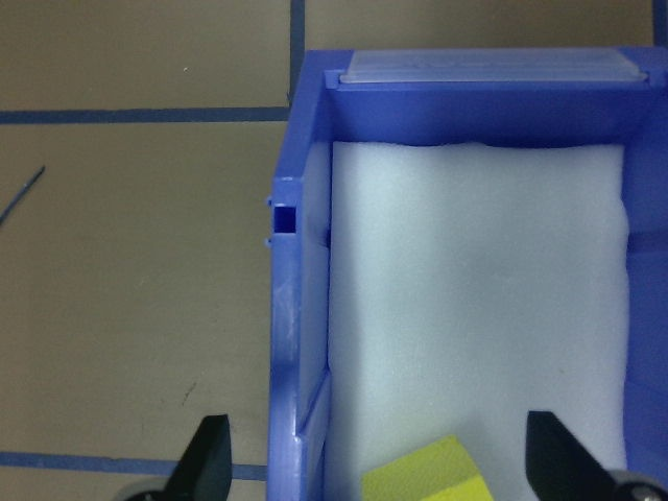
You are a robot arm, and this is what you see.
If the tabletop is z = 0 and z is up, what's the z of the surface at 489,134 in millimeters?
34 millimetres.
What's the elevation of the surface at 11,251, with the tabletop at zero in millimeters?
0 millimetres.
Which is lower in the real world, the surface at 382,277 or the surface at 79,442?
The surface at 79,442.
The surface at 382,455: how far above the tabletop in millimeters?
30 millimetres.
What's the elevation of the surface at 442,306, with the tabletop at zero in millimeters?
29 millimetres.
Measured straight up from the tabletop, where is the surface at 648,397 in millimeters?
50 millimetres.
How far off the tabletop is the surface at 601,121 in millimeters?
45 millimetres.
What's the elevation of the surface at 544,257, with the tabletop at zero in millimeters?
29 millimetres.
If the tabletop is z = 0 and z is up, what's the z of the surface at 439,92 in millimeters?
63 millimetres.
